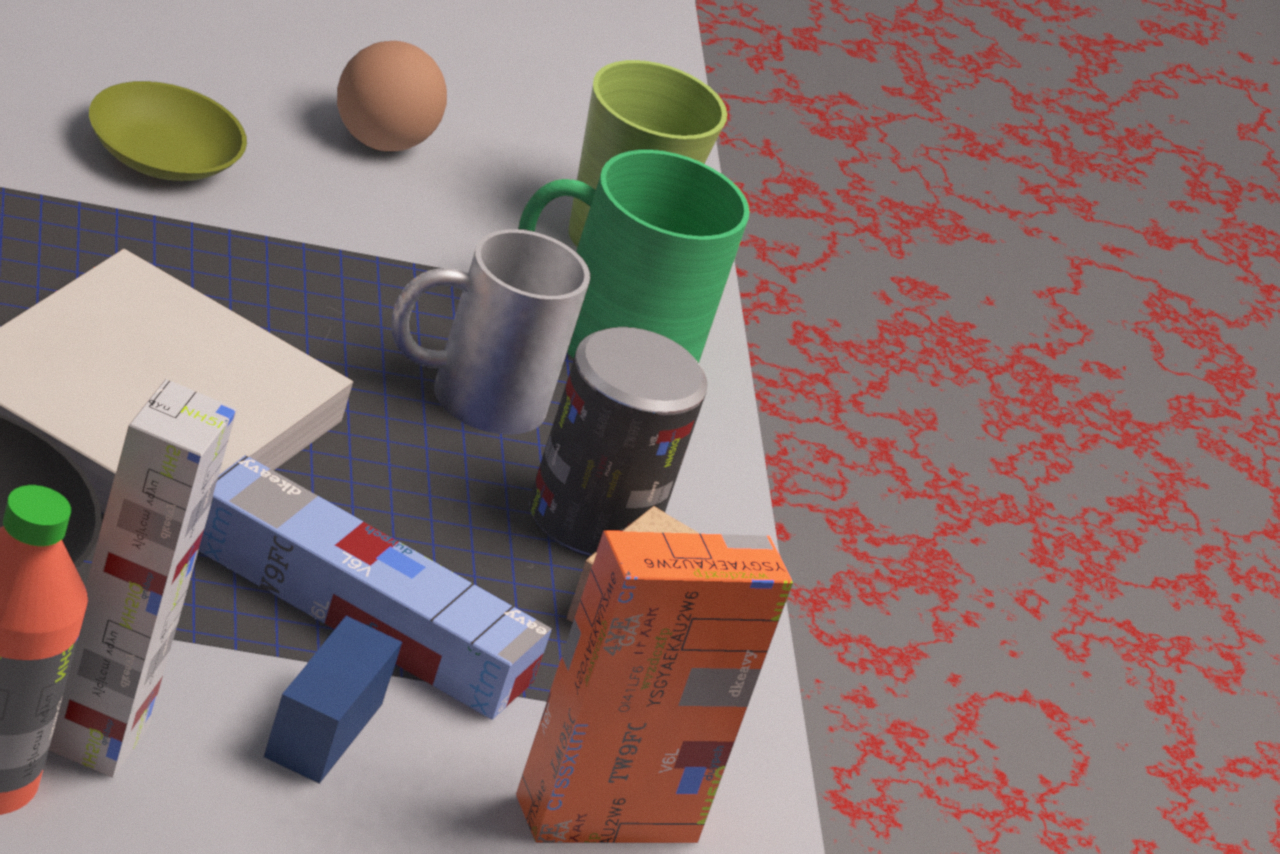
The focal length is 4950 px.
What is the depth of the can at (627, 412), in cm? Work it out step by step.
Physical size ≈ 12.7 cm
Endpoints: (581, 553), (654, 333)
Size in pixels = √((654 − 581)² + (553 − 333)²) = 232 px
Depth = focal length × physical size / size in pixels = 4950 × 12.7 / 232 = 271.0 cm
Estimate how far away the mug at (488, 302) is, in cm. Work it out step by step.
Physical size ≈ 11.0 cm
Endpoints: (452, 415), (512, 229)
Size in pixels = √((512 − 452)² + (415 − 229)²) = 195 px
Depth = focal length × physical size / size in pixels = 4950 × 11.0 / 195 = 279.2 cm
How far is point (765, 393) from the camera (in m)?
4.292
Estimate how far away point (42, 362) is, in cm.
267.6
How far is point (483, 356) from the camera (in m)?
2.763
